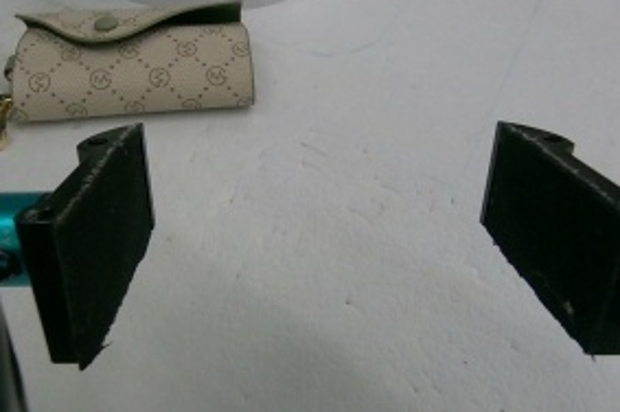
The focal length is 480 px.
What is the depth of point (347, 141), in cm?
20.9
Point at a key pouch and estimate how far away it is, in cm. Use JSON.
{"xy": [139, 58], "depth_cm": 20.2}
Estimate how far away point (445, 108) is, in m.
0.228
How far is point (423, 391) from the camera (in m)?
0.138
